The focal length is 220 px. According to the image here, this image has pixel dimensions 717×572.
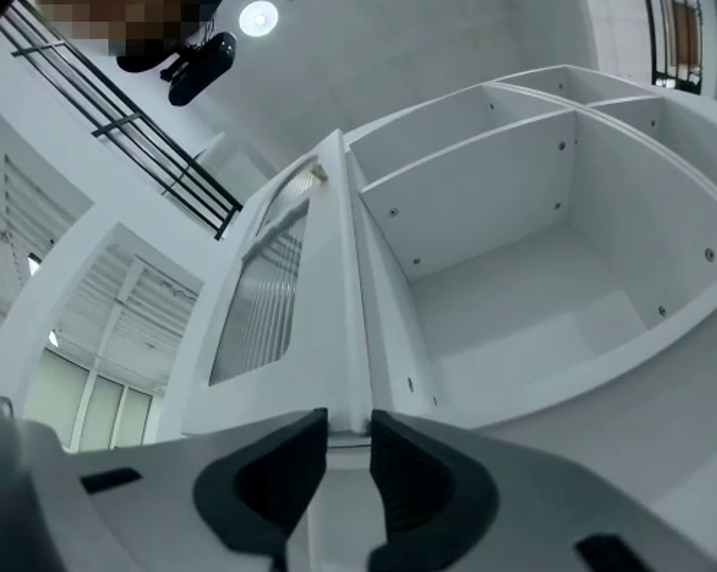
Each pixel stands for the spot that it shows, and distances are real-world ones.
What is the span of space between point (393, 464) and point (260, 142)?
4.42 m

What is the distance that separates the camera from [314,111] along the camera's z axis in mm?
3324

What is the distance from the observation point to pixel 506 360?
31.6cm

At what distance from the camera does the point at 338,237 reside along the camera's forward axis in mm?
184

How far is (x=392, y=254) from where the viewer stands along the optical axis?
1.327ft

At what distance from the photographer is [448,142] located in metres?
0.54

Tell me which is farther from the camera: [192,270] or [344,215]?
[192,270]

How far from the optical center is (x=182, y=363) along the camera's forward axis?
959mm

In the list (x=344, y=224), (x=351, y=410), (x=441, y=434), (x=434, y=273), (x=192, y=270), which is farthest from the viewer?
(x=192, y=270)

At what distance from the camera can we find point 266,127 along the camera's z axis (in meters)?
3.37

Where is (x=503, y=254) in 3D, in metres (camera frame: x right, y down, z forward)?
(0.312, -0.070, 0.423)

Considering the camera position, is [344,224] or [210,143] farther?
[210,143]

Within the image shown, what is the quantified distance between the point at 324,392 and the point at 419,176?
32.7 centimetres

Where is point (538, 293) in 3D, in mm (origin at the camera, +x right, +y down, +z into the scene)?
(336, 10, 344)

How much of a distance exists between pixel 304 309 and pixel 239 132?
4169 mm

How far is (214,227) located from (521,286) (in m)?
2.53

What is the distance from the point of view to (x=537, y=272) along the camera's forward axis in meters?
0.36

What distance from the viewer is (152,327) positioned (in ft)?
7.14

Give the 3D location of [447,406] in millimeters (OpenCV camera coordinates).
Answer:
(152, 201, 323)

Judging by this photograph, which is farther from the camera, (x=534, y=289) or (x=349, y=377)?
(x=534, y=289)

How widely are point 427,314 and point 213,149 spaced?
4307 mm

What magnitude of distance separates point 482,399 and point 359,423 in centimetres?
30.1

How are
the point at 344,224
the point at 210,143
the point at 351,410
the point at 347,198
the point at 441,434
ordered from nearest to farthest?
the point at 441,434, the point at 351,410, the point at 344,224, the point at 347,198, the point at 210,143
